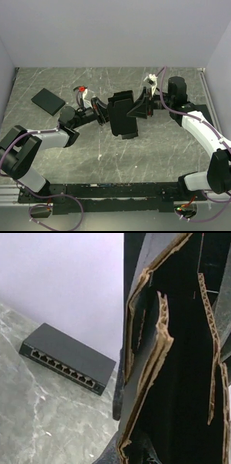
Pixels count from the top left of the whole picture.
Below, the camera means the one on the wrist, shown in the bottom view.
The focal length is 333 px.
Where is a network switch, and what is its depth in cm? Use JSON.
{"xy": [68, 357], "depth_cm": 58.7}
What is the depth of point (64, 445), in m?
0.459
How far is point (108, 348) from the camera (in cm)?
73.4
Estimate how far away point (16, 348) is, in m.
0.571
